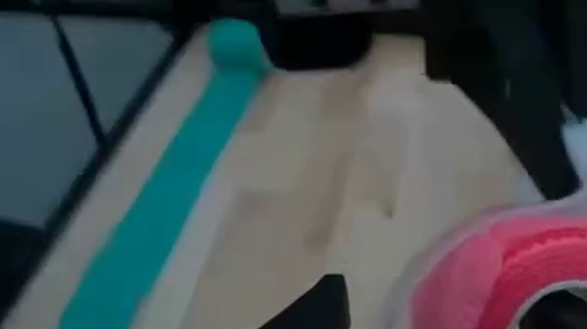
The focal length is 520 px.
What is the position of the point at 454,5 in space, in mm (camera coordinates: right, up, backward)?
(50, 49, -157)

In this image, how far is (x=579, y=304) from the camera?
0.079 m

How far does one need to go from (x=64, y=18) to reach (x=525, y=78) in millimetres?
629

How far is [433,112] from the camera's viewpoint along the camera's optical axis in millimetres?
452

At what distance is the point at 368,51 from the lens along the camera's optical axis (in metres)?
0.204

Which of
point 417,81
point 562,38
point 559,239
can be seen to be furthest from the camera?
point 417,81

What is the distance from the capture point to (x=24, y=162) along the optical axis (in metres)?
0.495

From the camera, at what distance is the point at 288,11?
0.187m

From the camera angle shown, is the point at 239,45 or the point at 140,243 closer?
the point at 140,243

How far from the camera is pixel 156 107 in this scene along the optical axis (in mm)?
512

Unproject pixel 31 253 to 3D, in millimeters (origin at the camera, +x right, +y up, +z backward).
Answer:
(-190, -67, -409)

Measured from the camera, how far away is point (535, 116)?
0.443 feet

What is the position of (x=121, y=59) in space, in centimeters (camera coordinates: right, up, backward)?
(-17.3, 10.7, -57.8)

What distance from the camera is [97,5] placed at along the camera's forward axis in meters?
0.643

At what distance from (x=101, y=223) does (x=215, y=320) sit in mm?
135

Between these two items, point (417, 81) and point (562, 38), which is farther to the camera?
point (417, 81)

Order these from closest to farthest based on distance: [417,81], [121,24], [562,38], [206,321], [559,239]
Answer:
[559,239] → [562,38] → [206,321] → [417,81] → [121,24]

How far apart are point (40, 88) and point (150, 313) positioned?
322 mm

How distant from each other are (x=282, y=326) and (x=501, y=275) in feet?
0.134

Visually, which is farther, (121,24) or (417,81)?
(121,24)

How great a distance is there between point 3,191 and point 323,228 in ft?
0.909

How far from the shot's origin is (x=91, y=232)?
41.4 centimetres

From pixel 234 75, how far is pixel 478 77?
38.0 cm
